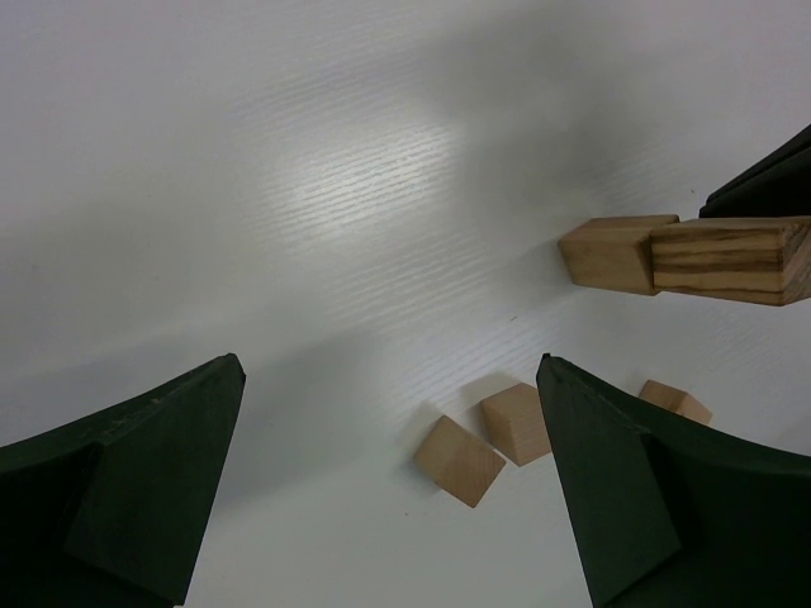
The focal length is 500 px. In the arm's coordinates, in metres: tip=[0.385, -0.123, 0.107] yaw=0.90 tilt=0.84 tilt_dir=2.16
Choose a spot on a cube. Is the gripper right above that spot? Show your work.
Cube: at (513, 414)
Spot straight below the gripper: (328, 327)
Offset right in the image ≈ 0.091 m
Offset up in the image ≈ -0.047 m
Image right, in the arm's axes = (cos(yaw), sin(yaw)) = (cos(0.90), sin(0.90)) = (0.622, 0.783)
Image up, in the arm's axes = (-sin(yaw), cos(yaw)) = (-0.783, 0.622)
Move = offset right * image right + offset up * image up = 0.091 * (0.622, 0.783) + (-0.047) * (-0.783, 0.622) = (0.093, 0.042) m
New position = tip + move = (0.385, -0.123) + (0.093, 0.042) = (0.478, -0.081) m
Length of the move = sqrt(0.093^2 + 0.042^2) = 0.102 m
Lined up (within 0.02 m)? 0.102 >= 0.02, so no
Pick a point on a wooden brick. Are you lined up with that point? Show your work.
Wooden brick: at (463, 465)
Spot straight below the gripper: (328, 327)
Offset right in the image ≈ 0.061 m
Offset up in the image ≈ -0.069 m
Image right, in the arm's axes = (cos(yaw), sin(yaw)) = (cos(0.90), sin(0.90)) = (0.622, 0.783)
Image up, in the arm's axes = (-sin(yaw), cos(yaw)) = (-0.783, 0.622)
Move = offset right * image right + offset up * image up = 0.061 * (0.622, 0.783) + (-0.069) * (-0.783, 0.622) = (0.092, 0.005) m
New position = tip + move = (0.385, -0.123) + (0.092, 0.005) = (0.477, -0.118) m
Length of the move = sqrt(0.092^2 + 0.005^2) = 0.092 m
Lined up (within 0.02 m)? 0.092 >= 0.02, so no
